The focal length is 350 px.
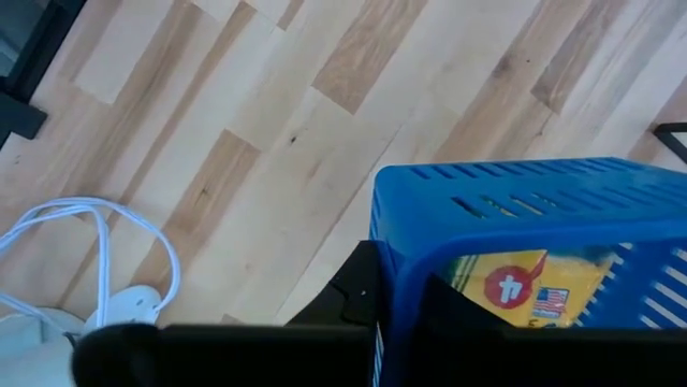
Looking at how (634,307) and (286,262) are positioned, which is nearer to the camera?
(634,307)

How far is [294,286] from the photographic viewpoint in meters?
0.340

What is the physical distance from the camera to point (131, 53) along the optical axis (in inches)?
11.40

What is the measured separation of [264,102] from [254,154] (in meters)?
0.047

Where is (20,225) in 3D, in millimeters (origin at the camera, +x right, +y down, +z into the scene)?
(-272, 26, 291)

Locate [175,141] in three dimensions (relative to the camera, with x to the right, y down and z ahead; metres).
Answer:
(-0.148, -0.047, 0.305)

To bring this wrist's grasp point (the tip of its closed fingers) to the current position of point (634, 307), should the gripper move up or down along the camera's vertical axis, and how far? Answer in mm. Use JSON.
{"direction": "down", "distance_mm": 22}

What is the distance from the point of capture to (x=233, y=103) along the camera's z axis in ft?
1.006

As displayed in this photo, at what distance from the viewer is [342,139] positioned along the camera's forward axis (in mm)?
324

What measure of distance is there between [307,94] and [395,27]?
100mm

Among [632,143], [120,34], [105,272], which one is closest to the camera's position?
[120,34]

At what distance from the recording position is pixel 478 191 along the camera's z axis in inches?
3.64

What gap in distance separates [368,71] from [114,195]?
252 millimetres

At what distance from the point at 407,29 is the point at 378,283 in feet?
0.975

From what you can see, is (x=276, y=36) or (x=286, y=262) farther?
(x=286, y=262)

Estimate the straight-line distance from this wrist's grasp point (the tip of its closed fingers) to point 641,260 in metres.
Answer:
0.092

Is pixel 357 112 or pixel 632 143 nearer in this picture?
pixel 357 112

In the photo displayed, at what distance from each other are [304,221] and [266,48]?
0.158 m

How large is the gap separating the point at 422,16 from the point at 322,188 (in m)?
0.181

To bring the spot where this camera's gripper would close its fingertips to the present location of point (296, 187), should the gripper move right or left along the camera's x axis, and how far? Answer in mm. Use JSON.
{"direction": "left", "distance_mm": 54}

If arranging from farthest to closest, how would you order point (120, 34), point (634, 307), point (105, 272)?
point (105, 272)
point (120, 34)
point (634, 307)

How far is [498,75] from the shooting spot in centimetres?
33.3

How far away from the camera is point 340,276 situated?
78mm

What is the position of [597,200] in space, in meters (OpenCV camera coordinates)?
(0.062, 0.001, 0.085)

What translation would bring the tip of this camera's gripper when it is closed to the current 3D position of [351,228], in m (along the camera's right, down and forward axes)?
(-0.003, 0.014, 0.229)

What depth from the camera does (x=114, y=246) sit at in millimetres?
310

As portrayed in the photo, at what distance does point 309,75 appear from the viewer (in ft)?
1.021
